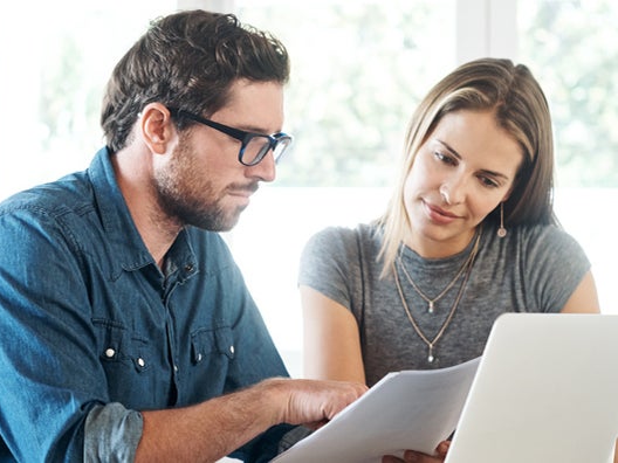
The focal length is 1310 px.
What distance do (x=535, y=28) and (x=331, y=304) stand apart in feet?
4.04

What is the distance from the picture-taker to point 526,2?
2.98 metres

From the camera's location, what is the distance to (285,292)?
299 centimetres

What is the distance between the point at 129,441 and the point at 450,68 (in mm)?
1802

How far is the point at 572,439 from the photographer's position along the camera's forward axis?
4.42ft

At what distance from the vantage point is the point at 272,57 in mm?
1665

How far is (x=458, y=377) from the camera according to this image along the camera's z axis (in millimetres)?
1352

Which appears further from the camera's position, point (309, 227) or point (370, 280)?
point (309, 227)

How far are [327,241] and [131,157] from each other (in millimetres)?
485

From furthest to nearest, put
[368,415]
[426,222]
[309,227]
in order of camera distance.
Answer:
[309,227] → [426,222] → [368,415]

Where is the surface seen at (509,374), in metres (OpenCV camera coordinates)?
(0.18, 0.13, 1.21)

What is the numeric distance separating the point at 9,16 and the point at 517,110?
1526 millimetres

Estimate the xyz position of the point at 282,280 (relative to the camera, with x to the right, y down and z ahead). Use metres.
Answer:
(-0.06, 0.11, 3.00)

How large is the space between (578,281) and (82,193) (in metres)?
0.82

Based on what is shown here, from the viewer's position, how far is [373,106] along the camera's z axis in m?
3.00

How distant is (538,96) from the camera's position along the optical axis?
2.04m

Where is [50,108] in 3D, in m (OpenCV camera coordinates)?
(-0.61, -0.29, 3.05)

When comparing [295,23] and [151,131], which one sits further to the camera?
[295,23]

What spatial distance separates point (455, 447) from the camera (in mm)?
1239

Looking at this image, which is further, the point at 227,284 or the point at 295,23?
the point at 295,23

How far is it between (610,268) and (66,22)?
137 centimetres

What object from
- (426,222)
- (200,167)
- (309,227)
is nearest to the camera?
(200,167)

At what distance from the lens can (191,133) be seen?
1.61 metres
